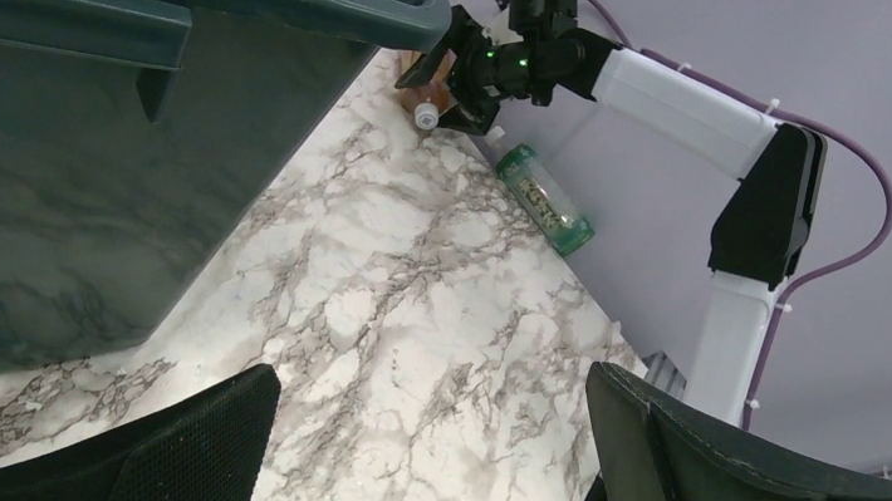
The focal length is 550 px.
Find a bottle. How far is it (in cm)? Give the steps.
Position in the image: (564, 225)
Opposite edges: (507, 153), (580, 246)
Apparent span = sqrt((580 - 507)^2 + (246 - 153)^2) = 118 px
Actual span ≈ 17.4 cm
Distance from the camera = focal length * actual span / apparent span = 550 * 17.4 / 118 = 81.1 cm
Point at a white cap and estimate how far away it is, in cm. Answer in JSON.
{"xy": [427, 114], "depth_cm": 72.7}
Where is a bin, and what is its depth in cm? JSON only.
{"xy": [121, 112], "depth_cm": 17.2}
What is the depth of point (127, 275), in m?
0.288
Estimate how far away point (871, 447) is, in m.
0.777
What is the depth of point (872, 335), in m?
0.712
